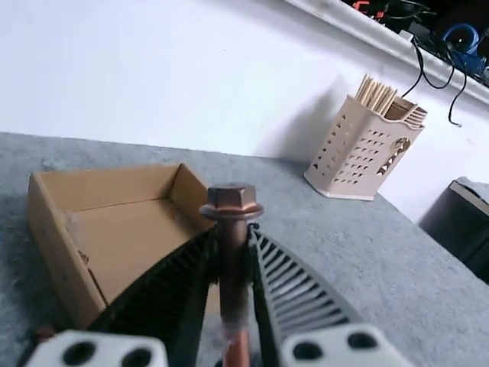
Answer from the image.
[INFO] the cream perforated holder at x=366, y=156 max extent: 223 millimetres
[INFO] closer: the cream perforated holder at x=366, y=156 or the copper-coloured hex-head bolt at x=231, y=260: the copper-coloured hex-head bolt
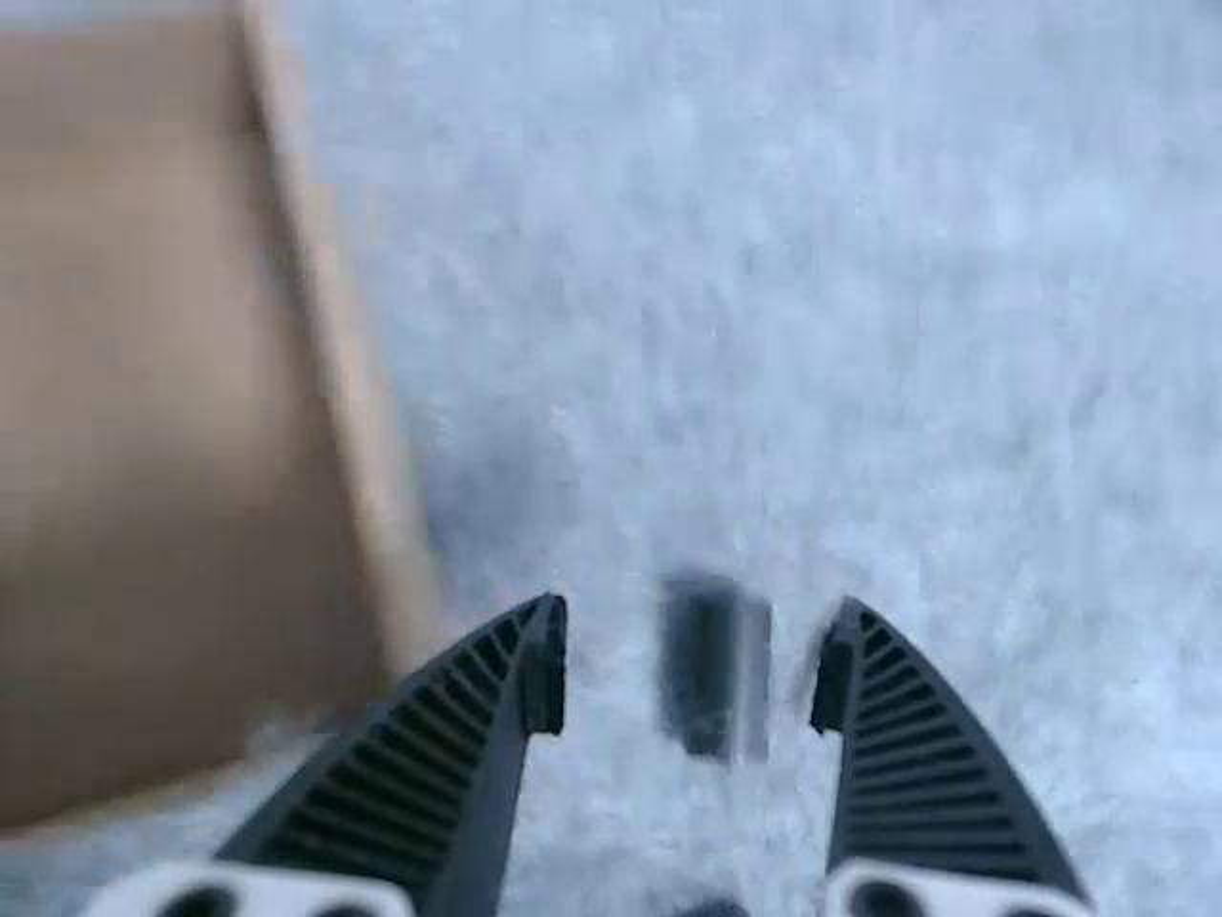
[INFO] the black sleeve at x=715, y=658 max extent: 41 millimetres
